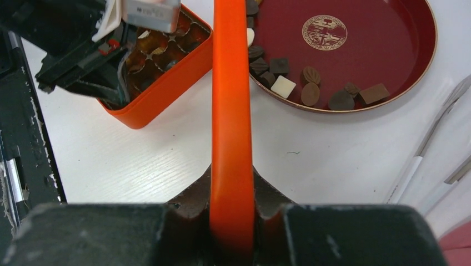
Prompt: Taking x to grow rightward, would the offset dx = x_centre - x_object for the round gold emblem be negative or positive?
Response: negative

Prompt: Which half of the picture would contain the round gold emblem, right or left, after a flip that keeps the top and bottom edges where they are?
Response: left

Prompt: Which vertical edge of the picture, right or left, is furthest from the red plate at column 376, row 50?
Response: left

